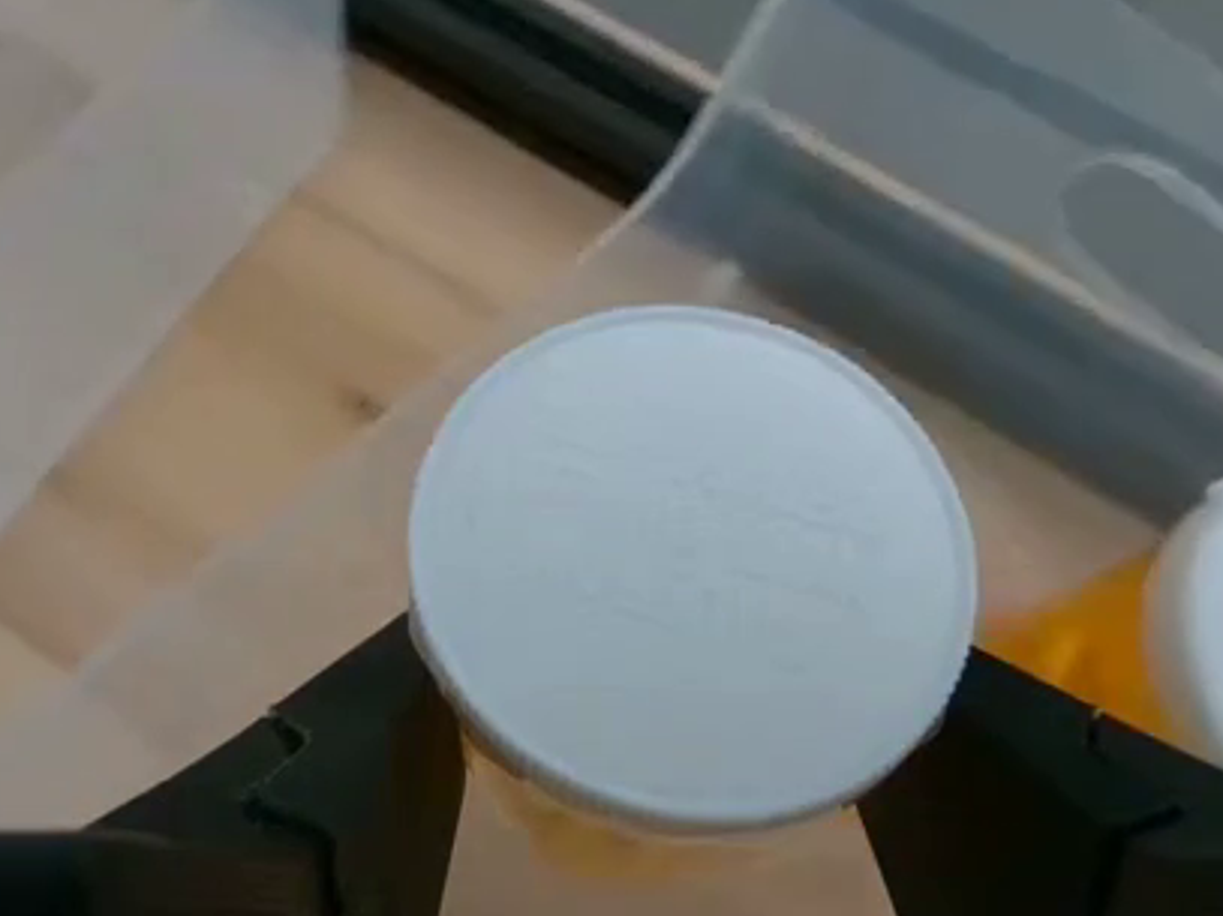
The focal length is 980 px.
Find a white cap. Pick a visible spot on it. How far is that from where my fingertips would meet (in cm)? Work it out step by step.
Where the fingertips would meet: pixel (665, 629), depth: about 10.9 cm
White cap: pixel (692, 566), depth: about 7.7 cm
Forward = object depth - fingertip depth = 7.7 - 10.9 = -3.2 cm
Right of the fingertips: about -0.1 cm
Down from the fingertips: about -1.0 cm
Straight-line distance = sqrt(forward^2 + right^2 + down^2) = sqrt((-3.2)^2 + (-0.1)^2 + (-1.0)^2) = 3.4 cm
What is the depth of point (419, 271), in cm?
18.9
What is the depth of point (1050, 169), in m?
0.207
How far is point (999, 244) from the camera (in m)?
0.184
